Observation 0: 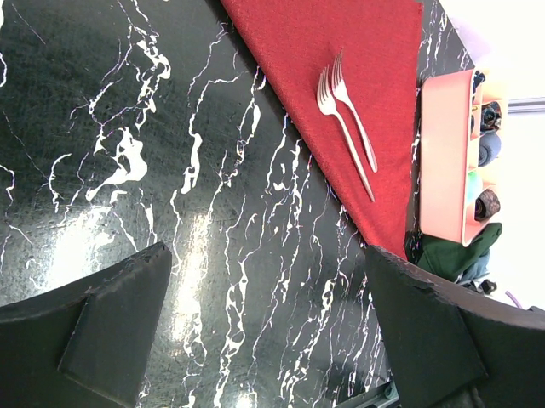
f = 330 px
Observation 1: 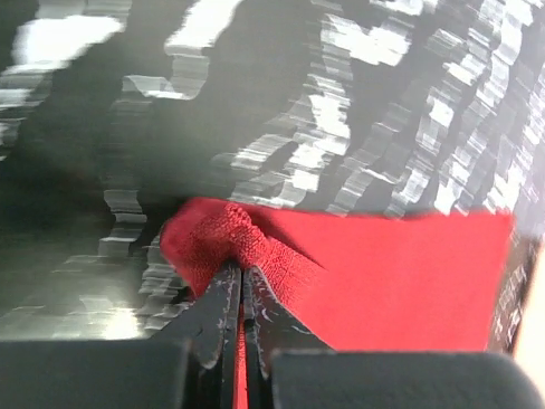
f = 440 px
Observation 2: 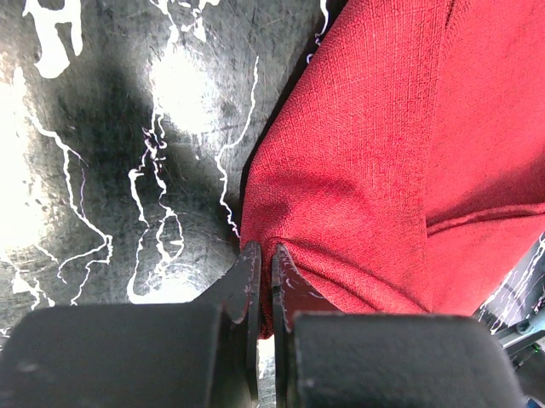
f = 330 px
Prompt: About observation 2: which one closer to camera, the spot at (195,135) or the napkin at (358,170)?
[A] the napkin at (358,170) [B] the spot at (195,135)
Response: [B] the spot at (195,135)

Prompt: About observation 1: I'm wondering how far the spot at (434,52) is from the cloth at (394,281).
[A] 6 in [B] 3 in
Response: [A] 6 in

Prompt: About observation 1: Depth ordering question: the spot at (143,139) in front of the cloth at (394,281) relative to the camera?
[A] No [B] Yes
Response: [B] Yes

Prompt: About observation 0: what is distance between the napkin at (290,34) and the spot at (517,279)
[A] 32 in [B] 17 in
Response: [A] 32 in

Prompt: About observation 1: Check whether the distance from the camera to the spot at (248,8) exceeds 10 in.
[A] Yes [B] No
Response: [B] No

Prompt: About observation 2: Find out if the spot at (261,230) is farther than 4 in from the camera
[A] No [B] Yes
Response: [B] Yes

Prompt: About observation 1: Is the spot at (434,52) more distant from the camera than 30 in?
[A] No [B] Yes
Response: [A] No

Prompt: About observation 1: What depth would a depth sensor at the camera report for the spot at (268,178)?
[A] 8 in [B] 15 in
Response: [A] 8 in

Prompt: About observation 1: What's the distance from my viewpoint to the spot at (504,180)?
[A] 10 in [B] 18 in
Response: [B] 18 in

